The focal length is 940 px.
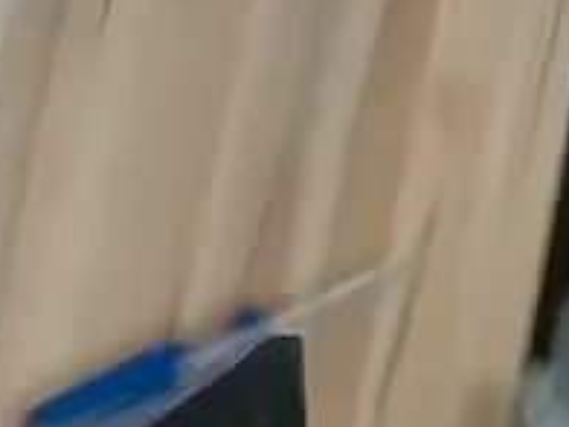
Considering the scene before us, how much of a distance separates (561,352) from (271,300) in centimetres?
17.2

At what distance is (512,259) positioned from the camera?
1.476 feet

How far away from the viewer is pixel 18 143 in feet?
1.069

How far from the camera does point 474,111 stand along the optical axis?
429 mm

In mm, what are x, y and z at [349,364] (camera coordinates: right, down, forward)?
(29, 65, 403)

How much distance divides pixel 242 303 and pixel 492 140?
5.83 inches

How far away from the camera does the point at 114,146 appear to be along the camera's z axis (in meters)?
0.343

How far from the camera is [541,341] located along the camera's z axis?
18.25 inches

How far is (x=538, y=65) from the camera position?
0.450 m

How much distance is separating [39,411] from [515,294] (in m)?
0.230

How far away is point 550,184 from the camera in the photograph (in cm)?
46.0

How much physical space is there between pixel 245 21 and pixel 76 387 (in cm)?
14.9

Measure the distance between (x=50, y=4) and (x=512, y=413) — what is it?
28.5 cm

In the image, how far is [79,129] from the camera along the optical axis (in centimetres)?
33.7

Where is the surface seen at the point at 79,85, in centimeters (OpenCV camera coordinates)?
(-6.9, -4.4, 33.6)

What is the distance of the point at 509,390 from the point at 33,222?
0.246 meters

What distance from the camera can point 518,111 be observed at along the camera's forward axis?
1.458ft

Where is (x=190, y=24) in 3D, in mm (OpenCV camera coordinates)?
(-33, -69, 355)
